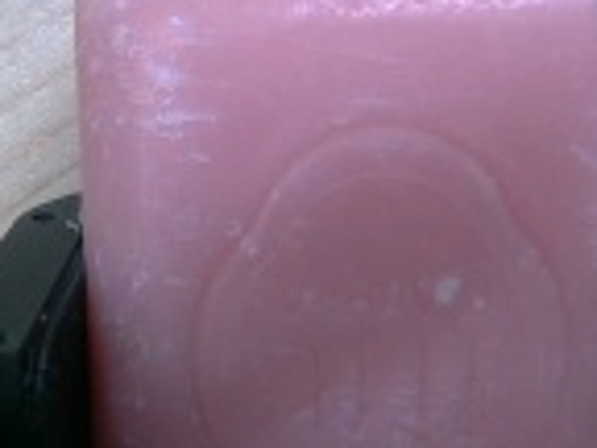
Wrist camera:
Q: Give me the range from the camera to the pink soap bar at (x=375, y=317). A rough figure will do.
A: Approximately 7 centimeters.
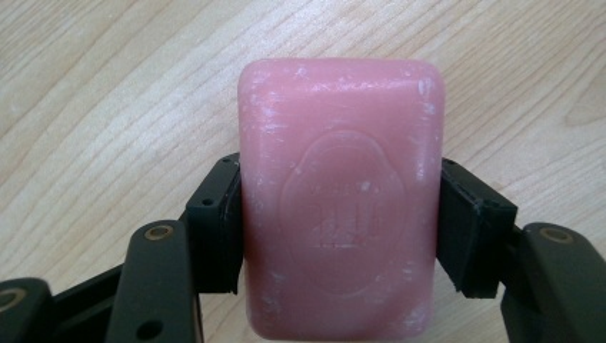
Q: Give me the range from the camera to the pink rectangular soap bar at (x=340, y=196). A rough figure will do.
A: Approximately 7 centimeters.
